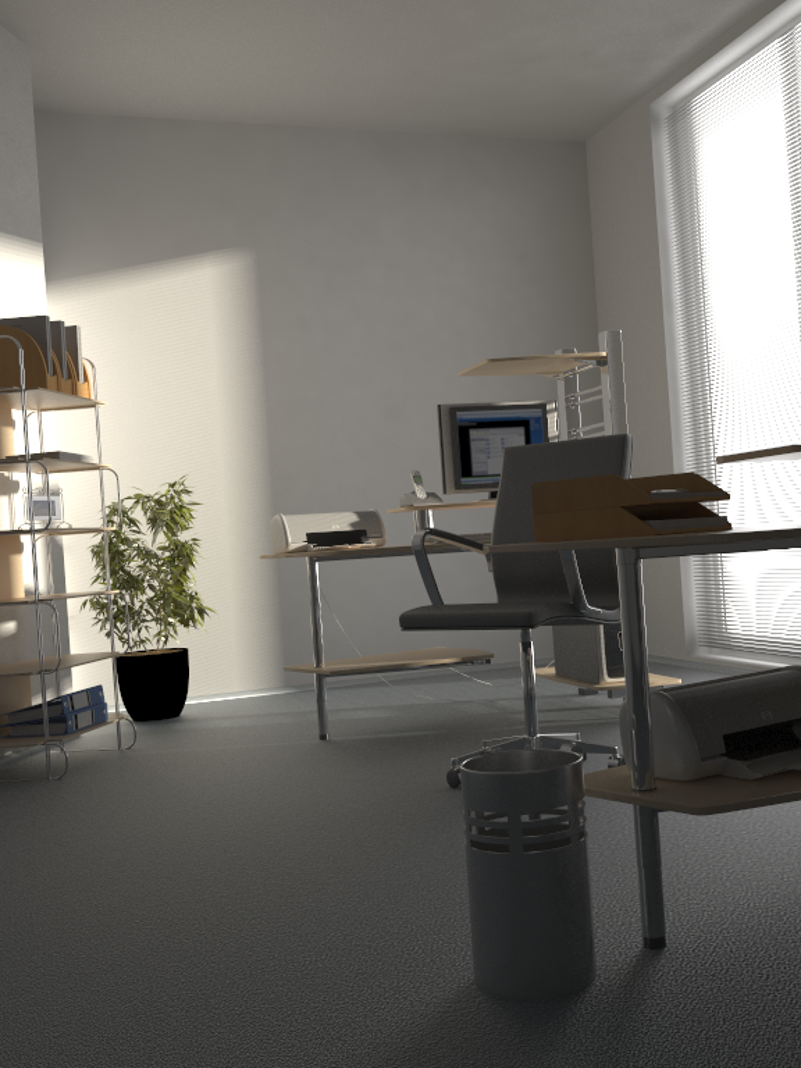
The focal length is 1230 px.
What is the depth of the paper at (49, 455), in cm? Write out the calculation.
Endpoints: (7, 455), (93, 460)
Physical size ≈ 33.2 cm
Size in pixels = √((93 − 7)² + (460 − 455)²) = 86 px
Depth = focal length × physical size ÷ size in pixels = 1230 × 33.2 ÷ 86 = 474.8 cm
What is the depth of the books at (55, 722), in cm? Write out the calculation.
Endpoints: (3, 736), (108, 711)
Physical size ≈ 40.5 cm
Size in pixels = √((108 − 3)² + (736 − 711)²) = 108 px
Depth = focal length × physical size ÷ size in pixels = 1230 × 40.5 ÷ 108 = 461.2 cm
